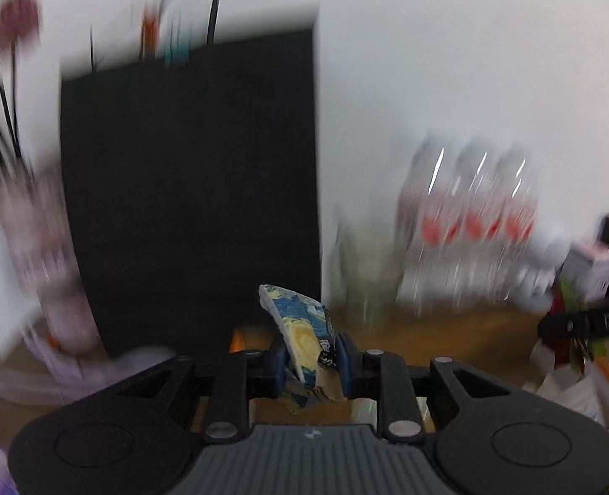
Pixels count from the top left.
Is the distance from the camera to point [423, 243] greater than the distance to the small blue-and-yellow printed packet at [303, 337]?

Yes.

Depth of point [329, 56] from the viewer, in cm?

Estimated at 30 centimetres.

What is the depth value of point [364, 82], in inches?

Somewhere near 13 inches.

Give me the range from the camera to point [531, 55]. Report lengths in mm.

Around 293 millimetres.

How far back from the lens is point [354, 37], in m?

Roughly 0.30 metres from the viewpoint.

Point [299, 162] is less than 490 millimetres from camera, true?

Yes.

